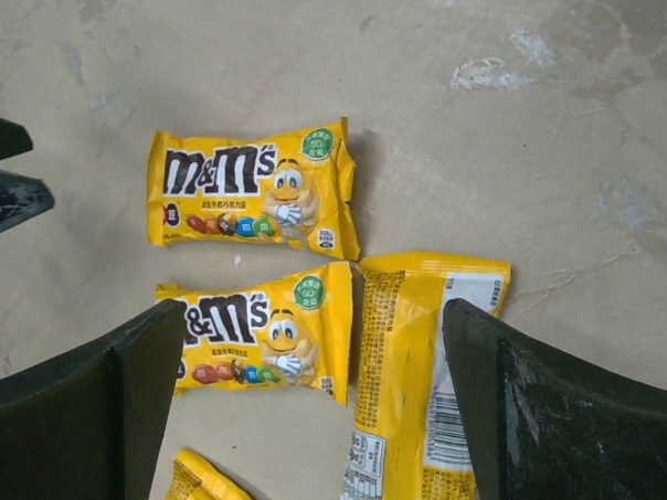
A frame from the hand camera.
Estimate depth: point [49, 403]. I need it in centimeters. 7.4
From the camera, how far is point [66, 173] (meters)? 0.326
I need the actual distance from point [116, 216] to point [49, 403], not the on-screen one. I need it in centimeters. 25.3
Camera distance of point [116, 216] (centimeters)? 30.4
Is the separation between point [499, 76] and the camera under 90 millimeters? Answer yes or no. no
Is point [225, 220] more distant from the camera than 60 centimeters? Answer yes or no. no
